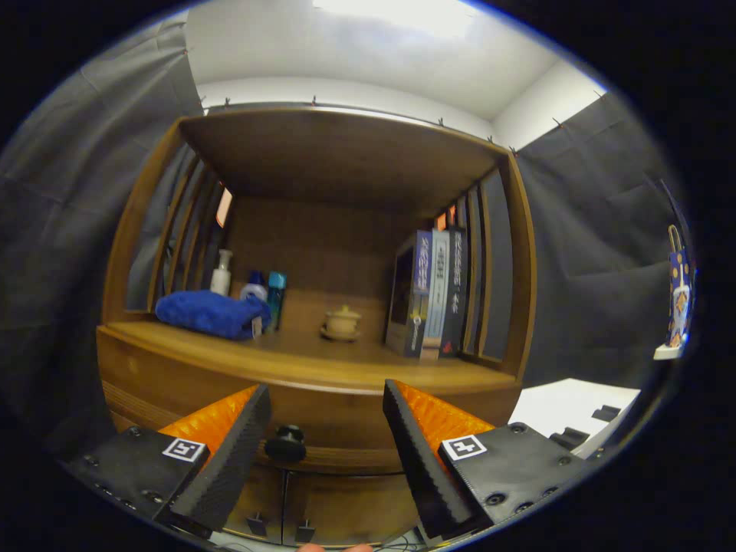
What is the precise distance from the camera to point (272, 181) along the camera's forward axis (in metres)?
0.555

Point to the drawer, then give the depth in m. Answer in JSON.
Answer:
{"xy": [308, 415], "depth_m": 0.215}

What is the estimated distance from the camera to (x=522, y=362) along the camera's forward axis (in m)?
0.271

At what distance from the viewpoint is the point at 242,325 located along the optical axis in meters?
0.375

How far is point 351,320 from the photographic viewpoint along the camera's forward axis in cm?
56.2

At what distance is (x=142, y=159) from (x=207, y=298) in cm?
93.3

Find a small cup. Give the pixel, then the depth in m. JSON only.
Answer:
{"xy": [343, 322], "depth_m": 0.553}

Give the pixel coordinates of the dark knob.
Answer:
(285,443)

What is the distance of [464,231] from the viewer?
0.477 meters

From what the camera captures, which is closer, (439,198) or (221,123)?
(221,123)

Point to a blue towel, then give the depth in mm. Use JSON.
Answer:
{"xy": [210, 314], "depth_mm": 344}

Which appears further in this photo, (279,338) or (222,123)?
(279,338)

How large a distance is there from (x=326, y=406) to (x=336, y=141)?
45.7cm

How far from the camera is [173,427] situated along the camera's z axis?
0.207 feet

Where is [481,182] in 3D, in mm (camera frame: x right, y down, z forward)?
(245, -224, 461)

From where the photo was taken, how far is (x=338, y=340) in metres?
0.546

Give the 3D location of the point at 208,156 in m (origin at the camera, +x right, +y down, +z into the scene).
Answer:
(-0.331, -0.306, 0.405)

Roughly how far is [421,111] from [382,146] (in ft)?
5.901

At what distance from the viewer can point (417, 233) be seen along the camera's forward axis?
0.469 m

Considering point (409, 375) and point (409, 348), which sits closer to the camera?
point (409, 375)

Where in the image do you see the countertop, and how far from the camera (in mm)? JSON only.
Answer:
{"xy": [308, 360], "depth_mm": 317}

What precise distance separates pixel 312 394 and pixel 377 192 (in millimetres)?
538
